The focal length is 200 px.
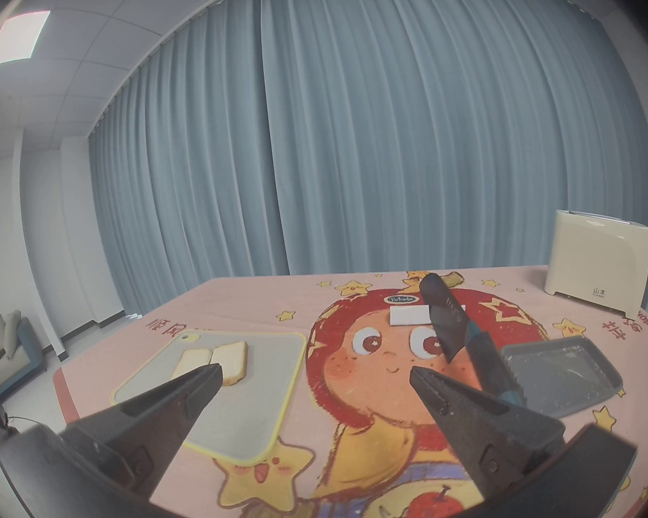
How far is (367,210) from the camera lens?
0.947 metres

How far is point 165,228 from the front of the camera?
136.2 cm

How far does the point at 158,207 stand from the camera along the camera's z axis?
1.323 meters

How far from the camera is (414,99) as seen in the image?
73.3 cm

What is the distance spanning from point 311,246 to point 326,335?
2.677 ft

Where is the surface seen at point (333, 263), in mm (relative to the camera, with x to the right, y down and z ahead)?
(52, 24, 1070)

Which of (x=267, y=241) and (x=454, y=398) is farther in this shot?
(x=267, y=241)

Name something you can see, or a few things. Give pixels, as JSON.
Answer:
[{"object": "grey tray", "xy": [560, 372]}]

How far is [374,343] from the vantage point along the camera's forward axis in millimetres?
253

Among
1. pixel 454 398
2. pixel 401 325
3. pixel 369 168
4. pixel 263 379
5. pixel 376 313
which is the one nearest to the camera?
pixel 454 398

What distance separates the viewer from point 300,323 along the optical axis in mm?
326

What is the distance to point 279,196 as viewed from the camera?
3.254ft

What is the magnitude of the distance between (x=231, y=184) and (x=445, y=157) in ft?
3.730

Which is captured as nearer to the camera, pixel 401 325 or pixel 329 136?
pixel 401 325

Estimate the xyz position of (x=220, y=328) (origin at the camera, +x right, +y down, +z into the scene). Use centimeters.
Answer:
(-19.2, 12.8, 33.0)

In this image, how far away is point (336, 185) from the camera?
986 mm

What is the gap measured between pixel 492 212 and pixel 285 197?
1.030m

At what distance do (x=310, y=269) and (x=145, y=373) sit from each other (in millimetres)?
936
